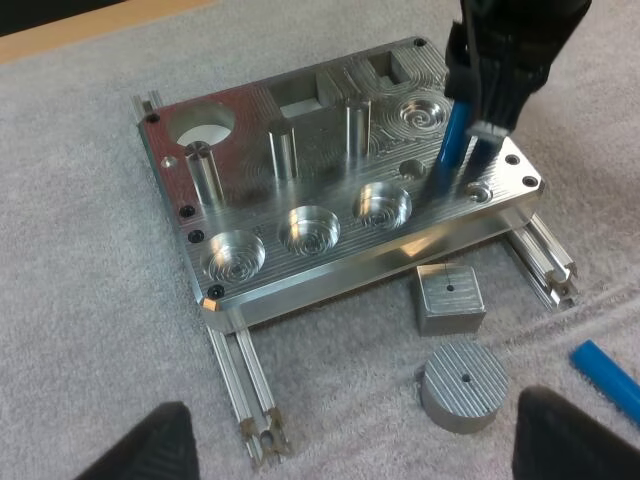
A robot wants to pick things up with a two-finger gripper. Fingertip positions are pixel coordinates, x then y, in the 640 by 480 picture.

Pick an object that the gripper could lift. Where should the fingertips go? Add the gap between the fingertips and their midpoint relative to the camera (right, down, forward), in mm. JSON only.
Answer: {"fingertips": [[328, 135], [383, 136]], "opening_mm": 38, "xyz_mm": [16, -80, 424]}

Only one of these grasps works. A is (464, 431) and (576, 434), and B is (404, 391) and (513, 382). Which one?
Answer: B

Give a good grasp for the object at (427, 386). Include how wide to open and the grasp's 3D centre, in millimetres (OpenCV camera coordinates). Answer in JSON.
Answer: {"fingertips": [[407, 367], [515, 419]], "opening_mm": 71, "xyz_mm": [80, 89, 384]}

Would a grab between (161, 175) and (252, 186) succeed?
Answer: Yes

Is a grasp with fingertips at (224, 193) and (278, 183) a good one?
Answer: No

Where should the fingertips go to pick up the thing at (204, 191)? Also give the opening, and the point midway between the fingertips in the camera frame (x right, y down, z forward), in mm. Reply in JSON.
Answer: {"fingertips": [[177, 189], [235, 174]], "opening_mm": 39, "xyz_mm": [-83, -46, 401]}

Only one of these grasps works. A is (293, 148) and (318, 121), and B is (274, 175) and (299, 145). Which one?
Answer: B

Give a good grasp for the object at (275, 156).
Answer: [[256, 161], [312, 155]]

